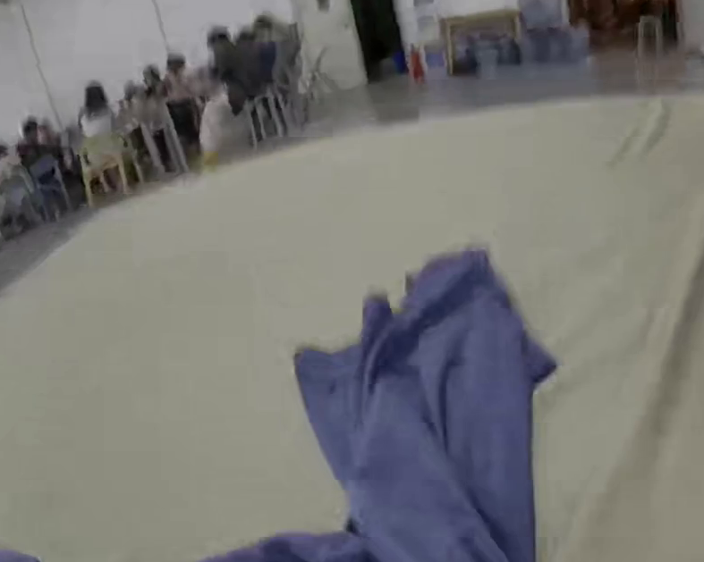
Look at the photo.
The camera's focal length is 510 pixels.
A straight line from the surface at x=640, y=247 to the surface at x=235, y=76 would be 4.70 metres long.
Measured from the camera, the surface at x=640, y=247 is 0.48 metres away.
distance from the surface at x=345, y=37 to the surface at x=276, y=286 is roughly 6.73 metres
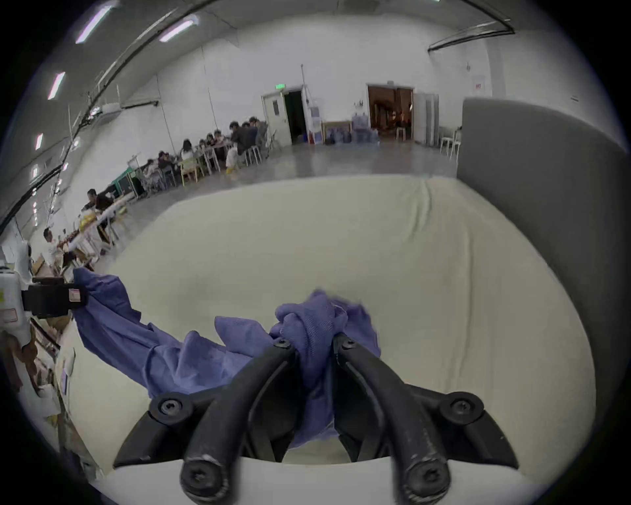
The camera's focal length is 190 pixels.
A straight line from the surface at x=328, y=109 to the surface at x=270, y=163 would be 3.07 metres long.
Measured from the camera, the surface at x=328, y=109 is 4.93 metres away.
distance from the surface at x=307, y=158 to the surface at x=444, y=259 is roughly 4.22 metres
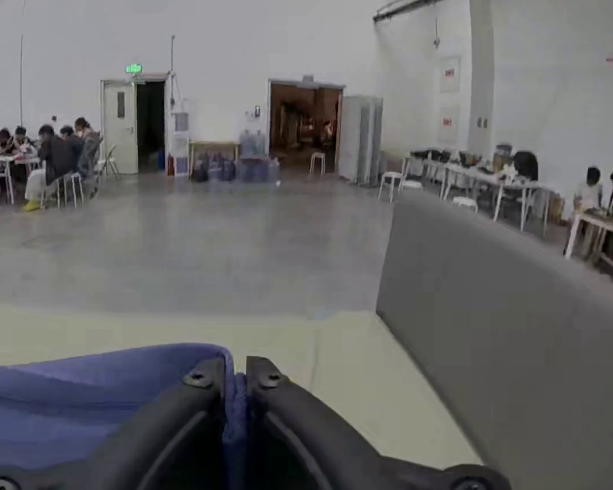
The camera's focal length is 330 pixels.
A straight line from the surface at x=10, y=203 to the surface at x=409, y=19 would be 9.00 metres long.
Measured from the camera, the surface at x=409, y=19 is 6.37 metres away.
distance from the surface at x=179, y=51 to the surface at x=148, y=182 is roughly 2.75 metres
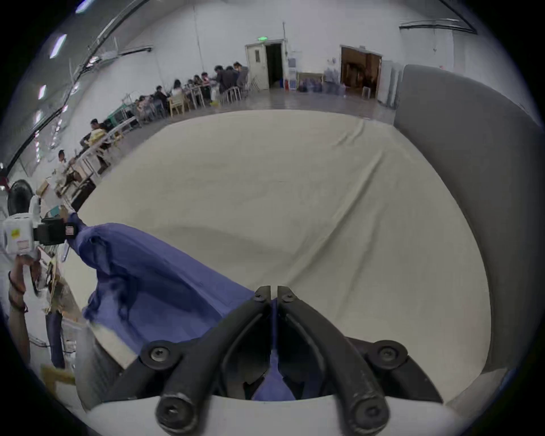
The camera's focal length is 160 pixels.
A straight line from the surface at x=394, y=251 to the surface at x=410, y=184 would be 0.31 metres long.
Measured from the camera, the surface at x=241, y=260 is 0.31 metres away.
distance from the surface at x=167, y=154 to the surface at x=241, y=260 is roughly 0.76 metres
